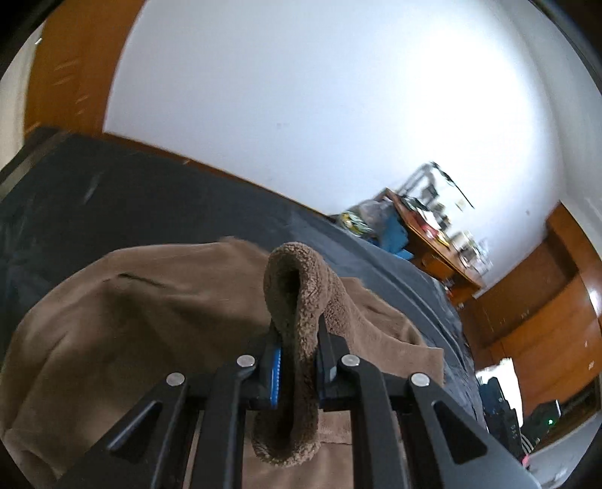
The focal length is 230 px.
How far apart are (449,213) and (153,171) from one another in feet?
7.997

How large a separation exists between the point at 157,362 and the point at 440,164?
6.940ft

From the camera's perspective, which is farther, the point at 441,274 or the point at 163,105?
the point at 441,274

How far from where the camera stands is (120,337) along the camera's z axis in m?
0.146

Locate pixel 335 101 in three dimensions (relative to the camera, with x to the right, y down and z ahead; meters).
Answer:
(0.239, -0.968, 1.210)

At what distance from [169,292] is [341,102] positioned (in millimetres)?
1486

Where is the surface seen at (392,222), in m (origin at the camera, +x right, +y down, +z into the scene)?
(0.744, -0.264, 1.681)

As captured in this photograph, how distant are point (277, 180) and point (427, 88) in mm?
1306

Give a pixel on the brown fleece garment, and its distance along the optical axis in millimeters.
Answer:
(151,320), 170 millimeters

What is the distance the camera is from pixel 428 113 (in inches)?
48.75

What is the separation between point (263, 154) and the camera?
1439mm

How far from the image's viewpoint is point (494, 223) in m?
2.103

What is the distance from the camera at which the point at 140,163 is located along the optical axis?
0.294 metres

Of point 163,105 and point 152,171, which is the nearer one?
point 152,171

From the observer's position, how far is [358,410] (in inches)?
2.16

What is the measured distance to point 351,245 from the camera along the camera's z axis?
464 millimetres

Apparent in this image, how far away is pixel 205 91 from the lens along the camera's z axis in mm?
1059

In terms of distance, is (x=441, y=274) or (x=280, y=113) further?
(x=441, y=274)
